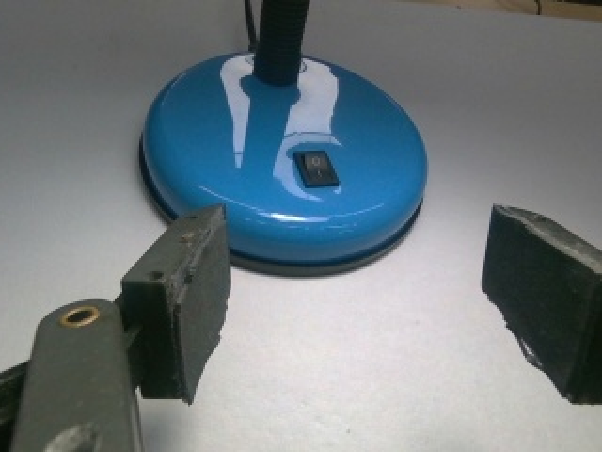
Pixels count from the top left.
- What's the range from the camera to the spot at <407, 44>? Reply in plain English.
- Close to 0.325 m.
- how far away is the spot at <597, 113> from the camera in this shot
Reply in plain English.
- Estimated at 0.309 m.
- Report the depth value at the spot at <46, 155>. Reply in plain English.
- About 0.190 m from the camera.
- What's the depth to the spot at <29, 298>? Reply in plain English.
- The camera is 0.146 m from the spot at <29, 298>.
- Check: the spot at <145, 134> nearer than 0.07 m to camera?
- no
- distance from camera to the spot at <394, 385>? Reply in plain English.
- It's 0.147 m away.
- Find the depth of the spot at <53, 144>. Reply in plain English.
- The camera is 0.196 m from the spot at <53, 144>.
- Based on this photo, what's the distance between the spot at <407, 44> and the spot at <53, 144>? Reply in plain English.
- Just about 0.263 m.
